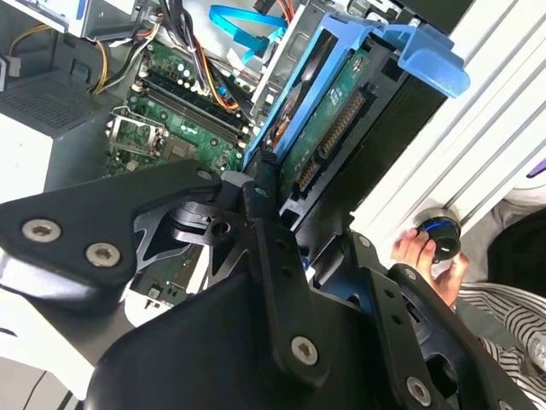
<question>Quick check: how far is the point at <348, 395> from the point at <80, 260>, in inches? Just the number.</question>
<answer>2.3</answer>
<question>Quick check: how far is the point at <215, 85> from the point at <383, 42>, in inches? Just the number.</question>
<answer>11.9</answer>
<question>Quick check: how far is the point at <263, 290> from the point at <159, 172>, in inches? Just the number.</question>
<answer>1.9</answer>
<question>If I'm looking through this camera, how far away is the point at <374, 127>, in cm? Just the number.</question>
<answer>10.9</answer>
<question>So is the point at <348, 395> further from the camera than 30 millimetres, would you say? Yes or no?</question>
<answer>Yes.</answer>
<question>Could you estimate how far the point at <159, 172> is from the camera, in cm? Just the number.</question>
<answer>9.8</answer>
